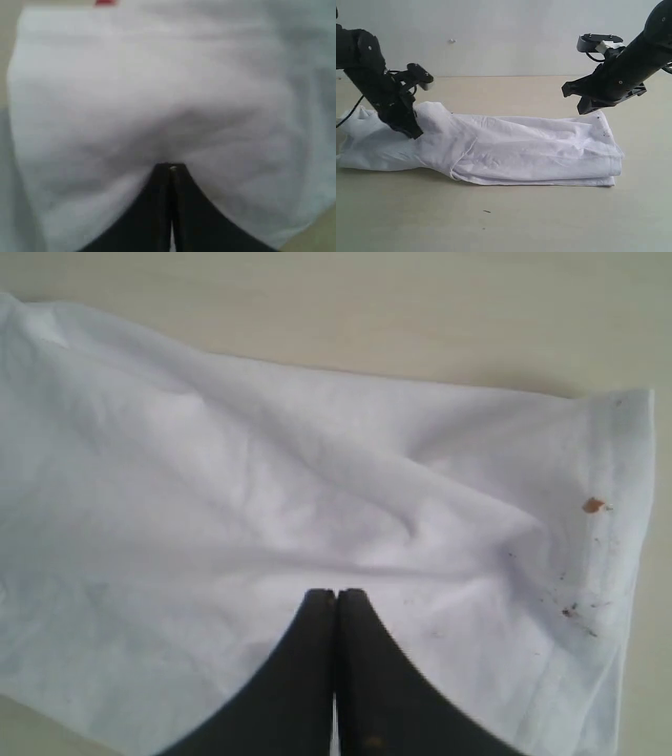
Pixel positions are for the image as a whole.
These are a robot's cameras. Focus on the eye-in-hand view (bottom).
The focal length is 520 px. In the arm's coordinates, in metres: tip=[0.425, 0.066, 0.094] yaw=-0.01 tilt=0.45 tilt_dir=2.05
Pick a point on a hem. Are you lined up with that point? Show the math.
Hem: at (631, 567)
Going straight down, the gripper lands at: (387, 563)
Gap right in the picture ≈ 0.104 m
Gap up in the picture ≈ 0.003 m
Picture right, in the arm's axes = (cos(yaw), sin(yaw)) = (cos(-0.01), sin(-0.01)) = (1.000, -0.010)
Picture up, in the arm's axes = (-sin(yaw), cos(yaw)) = (0.010, 1.000)
Move = gap right × picture right + gap up × picture up = 0.104 × (1.000, -0.010) + 0.003 × (0.010, 1.000) = (0.104, 0.002) m
Goal = tip + move = (0.425, 0.066) + (0.104, 0.002) = (0.529, 0.068) m
Distance to move = √(0.104² + 0.002²) = 0.104 m
Lined up (within 0.02 m)? 0.104 ≥ 0.02, so no
